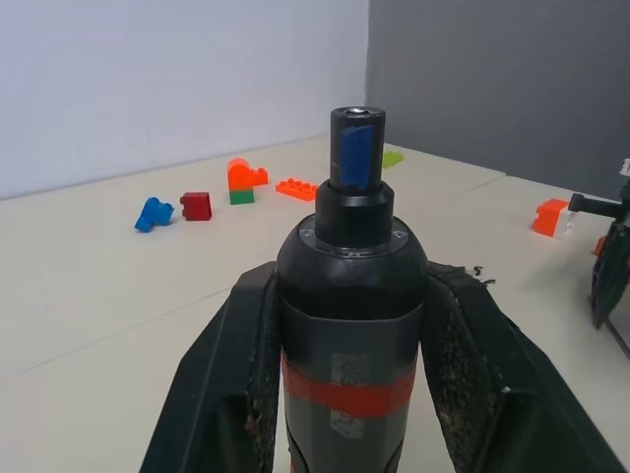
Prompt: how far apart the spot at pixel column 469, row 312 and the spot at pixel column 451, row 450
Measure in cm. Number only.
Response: 2.8

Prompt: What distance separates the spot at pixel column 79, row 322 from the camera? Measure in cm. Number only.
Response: 28.8

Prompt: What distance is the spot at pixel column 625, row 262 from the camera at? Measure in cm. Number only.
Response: 24.7

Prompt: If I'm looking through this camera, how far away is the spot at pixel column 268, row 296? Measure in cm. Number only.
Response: 7.9

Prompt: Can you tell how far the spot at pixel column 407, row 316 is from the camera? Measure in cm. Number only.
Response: 7.9

